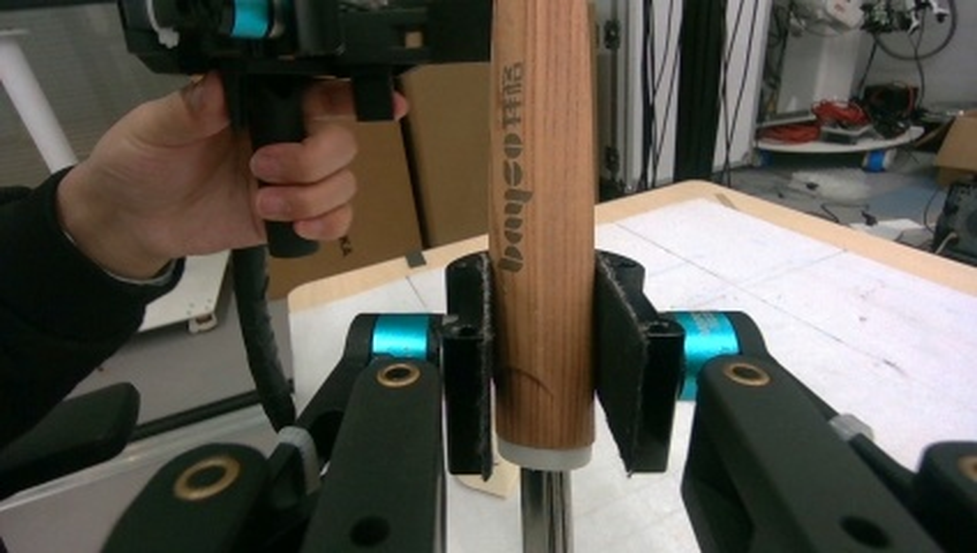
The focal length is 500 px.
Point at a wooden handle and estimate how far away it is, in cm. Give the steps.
Position in the image: (544, 171)
Edges: (489, 234), (593, 235)
Size in the image = √((593 − 489)² + (235 − 234)²) = 104 px
Real size ≈ 1.8 cm
Depth = focal length × real size ÷ size in the image = 500 × 1.8 ÷ 104 = 8.7 cm
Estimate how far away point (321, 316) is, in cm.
47.7
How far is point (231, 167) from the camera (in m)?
0.25
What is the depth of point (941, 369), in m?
0.32
